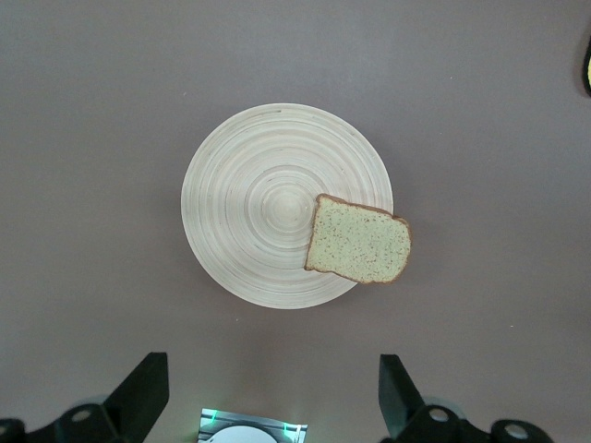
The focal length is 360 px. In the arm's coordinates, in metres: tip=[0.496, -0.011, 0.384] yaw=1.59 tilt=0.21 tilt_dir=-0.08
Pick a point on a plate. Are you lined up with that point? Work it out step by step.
Plate: at (250, 204)
Spot straight below the gripper: (296, 190)
Gap right in the image ≈ -0.068 m
Gap up in the image ≈ -0.019 m
Image right, in the arm's axes = (cos(yaw), sin(yaw)) = (cos(1.59), sin(1.59)) = (-0.019, 1.000)
Image up, in the arm's axes = (-sin(yaw), cos(yaw)) = (-1.000, -0.019)
Move = gap right * image right + gap up * image up = -0.068 * (-0.019, 1.000) + (-0.019) * (-1.000, -0.019) = (0.020, -0.068) m
New position = tip + move = (0.496, -0.011) + (0.020, -0.068) = (0.516, -0.079) m
Distance to move = sqrt(0.020^2 + (-0.068)^2) = 0.071 m
Lined up (within 0.02 m)? 0.071 >= 0.02, so no
